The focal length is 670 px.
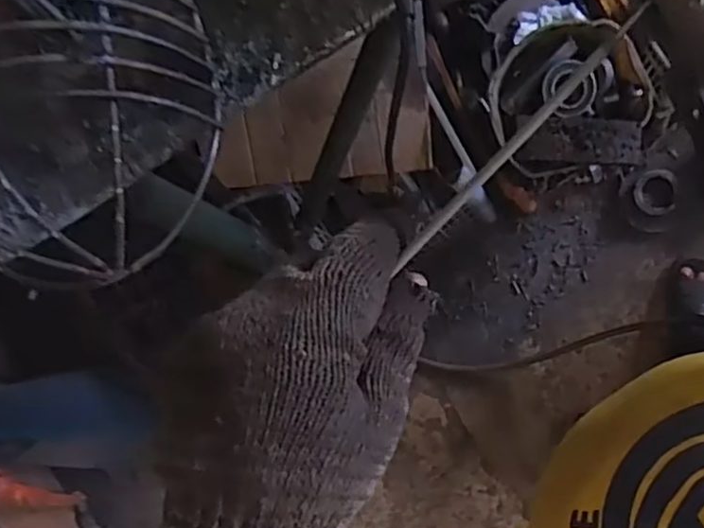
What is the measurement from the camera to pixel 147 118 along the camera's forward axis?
543 millimetres

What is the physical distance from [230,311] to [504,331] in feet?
3.638

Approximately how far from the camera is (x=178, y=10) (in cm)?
51.8

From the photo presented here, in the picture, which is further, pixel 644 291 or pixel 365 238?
pixel 644 291

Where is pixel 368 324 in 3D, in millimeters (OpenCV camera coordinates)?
(7, 23, 246)

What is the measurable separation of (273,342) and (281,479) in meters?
0.047

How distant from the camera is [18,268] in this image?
0.555m

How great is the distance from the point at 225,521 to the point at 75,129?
39.3 centimetres

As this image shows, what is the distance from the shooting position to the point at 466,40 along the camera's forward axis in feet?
4.136

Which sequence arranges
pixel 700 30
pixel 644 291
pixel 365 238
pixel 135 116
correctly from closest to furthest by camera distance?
pixel 700 30 → pixel 365 238 → pixel 135 116 → pixel 644 291

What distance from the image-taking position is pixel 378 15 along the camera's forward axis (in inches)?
19.58

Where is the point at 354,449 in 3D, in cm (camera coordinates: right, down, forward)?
(0.1, 6.7, 23.6)

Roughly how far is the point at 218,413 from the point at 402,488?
1141mm

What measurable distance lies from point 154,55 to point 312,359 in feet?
1.103

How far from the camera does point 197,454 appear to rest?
0.779 ft

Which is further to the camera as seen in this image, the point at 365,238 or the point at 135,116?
the point at 135,116

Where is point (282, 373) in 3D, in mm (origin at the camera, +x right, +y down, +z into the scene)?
(-22, 38, 231)

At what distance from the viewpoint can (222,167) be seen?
3.861 feet

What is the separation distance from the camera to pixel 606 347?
4.045 ft

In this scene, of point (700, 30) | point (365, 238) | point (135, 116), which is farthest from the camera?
point (135, 116)

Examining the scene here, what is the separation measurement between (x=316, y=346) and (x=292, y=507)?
57 millimetres

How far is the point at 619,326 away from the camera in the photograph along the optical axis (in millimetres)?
1216

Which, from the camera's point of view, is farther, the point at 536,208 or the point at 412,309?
the point at 536,208
